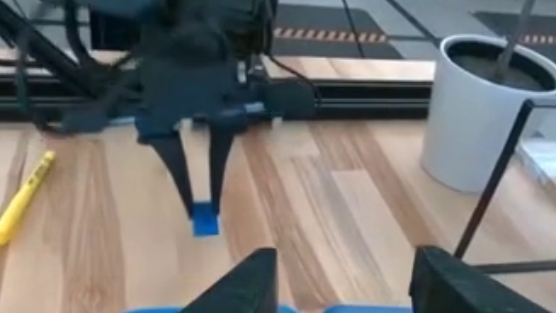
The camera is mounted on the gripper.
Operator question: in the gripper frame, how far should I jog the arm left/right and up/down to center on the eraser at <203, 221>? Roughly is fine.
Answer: Left 9 cm, then down 14 cm
